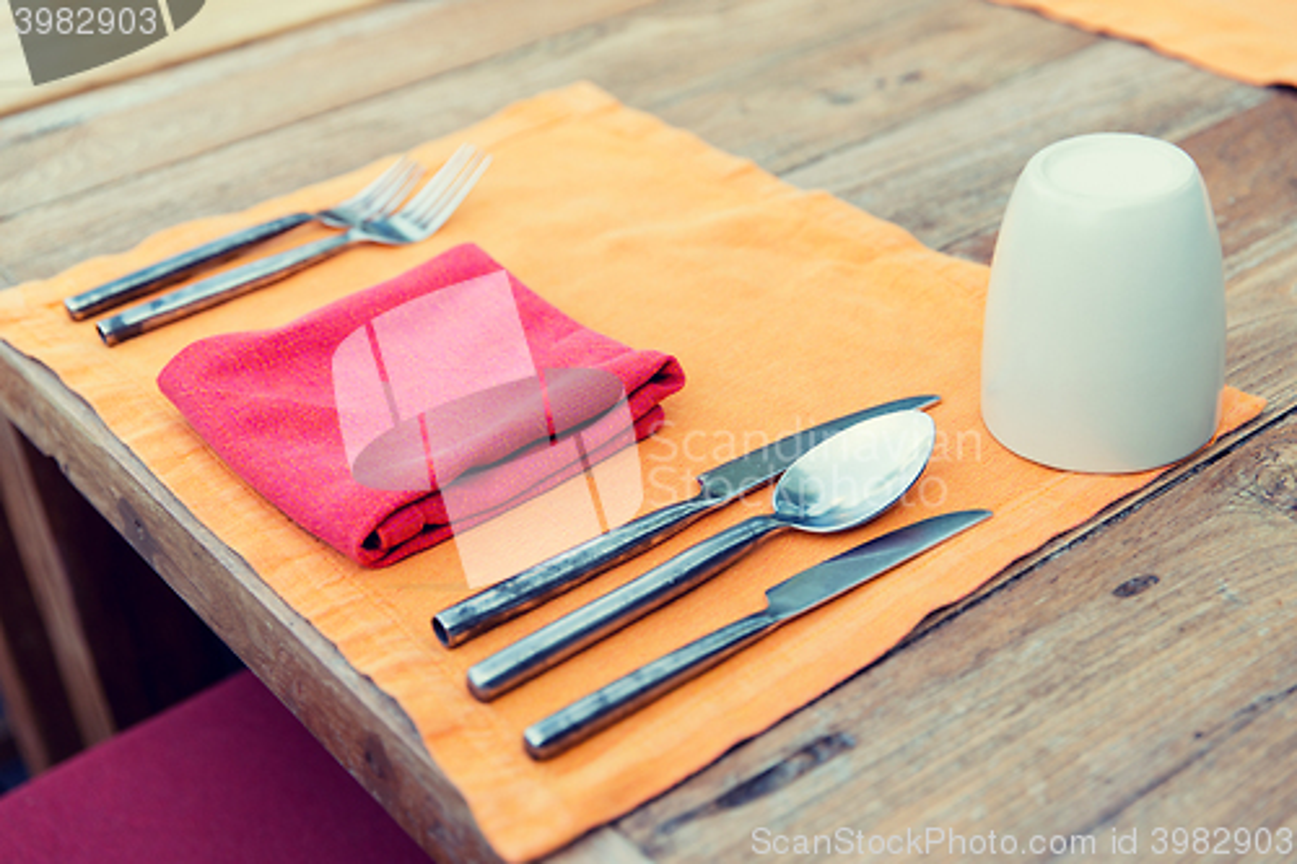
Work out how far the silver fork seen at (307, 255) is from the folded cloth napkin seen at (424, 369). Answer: around 14.4 centimeters
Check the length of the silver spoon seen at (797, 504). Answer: around 18.1 centimeters
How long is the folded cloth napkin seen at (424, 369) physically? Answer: around 18.1 centimeters
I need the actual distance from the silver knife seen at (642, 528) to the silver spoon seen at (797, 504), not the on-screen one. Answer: around 5.4 centimeters
